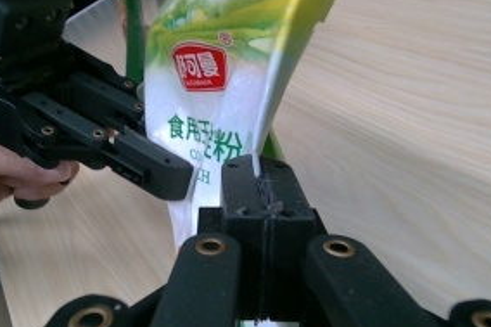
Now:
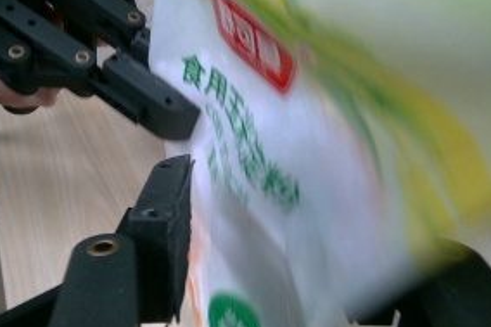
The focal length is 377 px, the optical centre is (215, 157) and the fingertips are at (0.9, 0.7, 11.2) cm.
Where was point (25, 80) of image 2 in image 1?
[50, 154]
